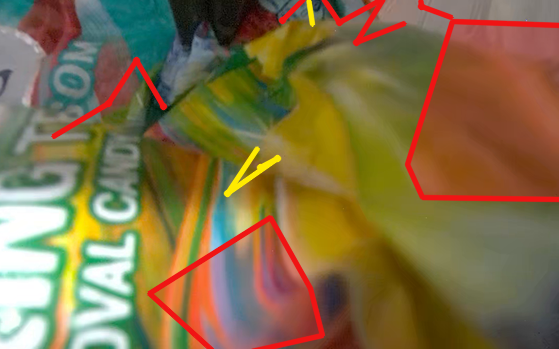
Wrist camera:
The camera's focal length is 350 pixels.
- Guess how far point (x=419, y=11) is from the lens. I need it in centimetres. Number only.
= 21.1
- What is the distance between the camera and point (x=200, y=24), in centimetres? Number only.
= 8.5
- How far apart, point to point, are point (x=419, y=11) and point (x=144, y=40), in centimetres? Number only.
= 16.6
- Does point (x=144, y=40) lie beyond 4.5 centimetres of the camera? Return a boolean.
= True
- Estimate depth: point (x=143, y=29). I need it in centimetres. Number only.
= 9.1
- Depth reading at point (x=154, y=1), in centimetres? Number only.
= 9.2
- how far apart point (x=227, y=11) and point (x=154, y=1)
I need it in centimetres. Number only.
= 2.4
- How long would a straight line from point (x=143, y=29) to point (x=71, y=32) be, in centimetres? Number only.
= 1.9
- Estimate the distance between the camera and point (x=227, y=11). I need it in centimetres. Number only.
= 8.2
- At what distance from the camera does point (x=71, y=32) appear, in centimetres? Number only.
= 8.7
